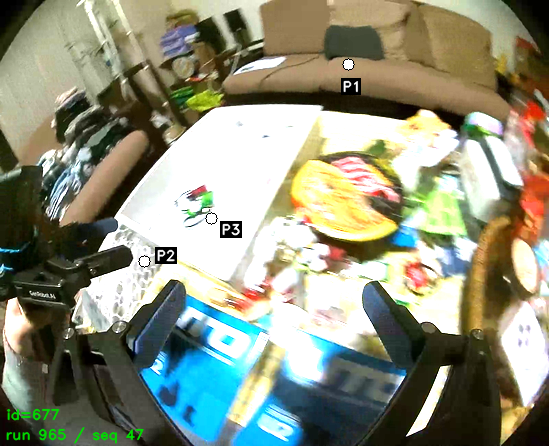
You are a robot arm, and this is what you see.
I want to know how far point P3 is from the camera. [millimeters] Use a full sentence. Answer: The camera is separated from point P3 by 430 millimetres.
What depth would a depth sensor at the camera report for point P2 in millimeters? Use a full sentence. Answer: Point P2 has a depth from the camera of 414 millimetres.
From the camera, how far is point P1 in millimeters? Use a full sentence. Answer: The distance from the camera to point P1 is 863 millimetres.
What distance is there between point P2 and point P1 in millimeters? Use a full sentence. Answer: The distance separating point P2 and point P1 is roughly 1261 millimetres.
